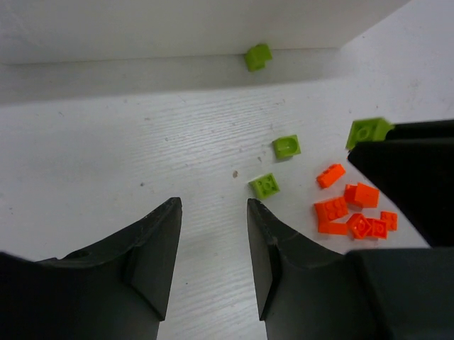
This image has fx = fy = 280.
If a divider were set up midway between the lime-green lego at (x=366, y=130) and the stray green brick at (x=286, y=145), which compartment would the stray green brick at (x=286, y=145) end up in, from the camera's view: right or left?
left

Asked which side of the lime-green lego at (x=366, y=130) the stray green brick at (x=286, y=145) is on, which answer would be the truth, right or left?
left

